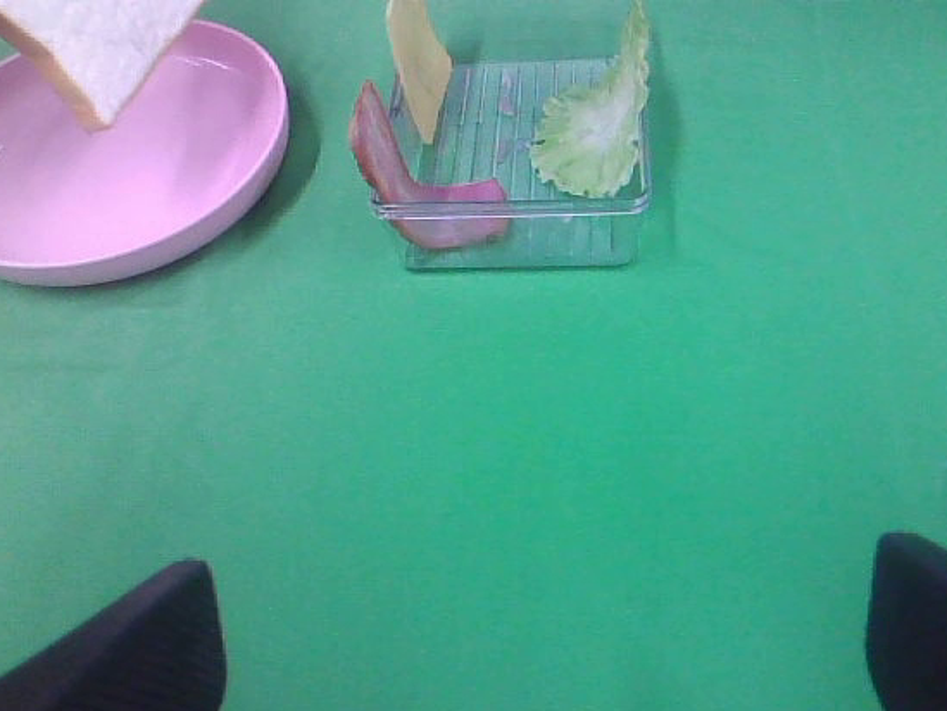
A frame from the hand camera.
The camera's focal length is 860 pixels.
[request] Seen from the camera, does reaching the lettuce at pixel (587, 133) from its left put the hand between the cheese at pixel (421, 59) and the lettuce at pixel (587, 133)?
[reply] yes
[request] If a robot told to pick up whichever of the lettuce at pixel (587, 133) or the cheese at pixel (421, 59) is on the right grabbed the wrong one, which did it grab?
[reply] the cheese
